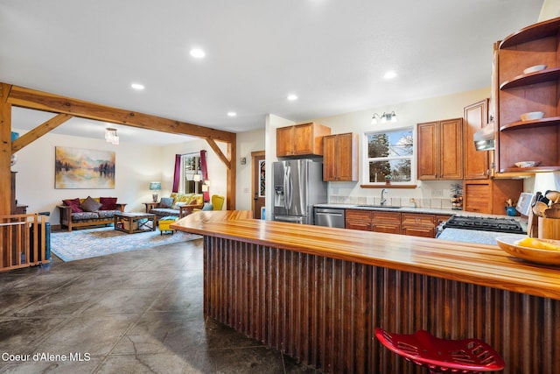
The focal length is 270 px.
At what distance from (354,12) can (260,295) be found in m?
2.41

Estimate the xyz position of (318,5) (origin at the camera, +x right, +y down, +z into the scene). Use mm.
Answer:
(304, -1445, 2127)

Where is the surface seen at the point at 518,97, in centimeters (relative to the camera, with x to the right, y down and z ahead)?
(151, -57, 169)

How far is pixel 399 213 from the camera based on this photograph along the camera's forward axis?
3889 millimetres

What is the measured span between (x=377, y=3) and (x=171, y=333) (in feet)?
10.4

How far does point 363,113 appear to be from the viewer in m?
4.93

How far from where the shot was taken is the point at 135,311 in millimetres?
2596

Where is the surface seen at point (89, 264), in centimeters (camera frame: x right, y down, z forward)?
(-288, 118, 403)

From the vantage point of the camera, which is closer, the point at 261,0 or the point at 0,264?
the point at 261,0

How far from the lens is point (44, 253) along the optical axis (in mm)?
4043

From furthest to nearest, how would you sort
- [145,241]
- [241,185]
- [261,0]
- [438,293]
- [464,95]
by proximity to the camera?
[241,185] > [145,241] > [464,95] > [261,0] > [438,293]

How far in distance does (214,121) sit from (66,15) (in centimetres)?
371

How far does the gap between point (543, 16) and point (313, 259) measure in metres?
2.65

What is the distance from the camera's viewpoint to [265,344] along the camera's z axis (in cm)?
205

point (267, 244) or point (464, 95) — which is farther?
point (464, 95)

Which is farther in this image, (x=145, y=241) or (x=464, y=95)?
(x=145, y=241)

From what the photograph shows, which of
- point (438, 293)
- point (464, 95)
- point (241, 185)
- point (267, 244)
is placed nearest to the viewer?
point (438, 293)

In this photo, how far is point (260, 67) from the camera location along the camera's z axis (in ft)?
10.7

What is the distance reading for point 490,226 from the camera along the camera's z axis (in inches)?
103

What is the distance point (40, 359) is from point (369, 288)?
2.32 m

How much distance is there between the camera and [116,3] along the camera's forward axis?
6.94 ft

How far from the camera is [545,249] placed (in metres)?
1.11

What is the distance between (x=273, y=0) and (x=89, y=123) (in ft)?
19.6
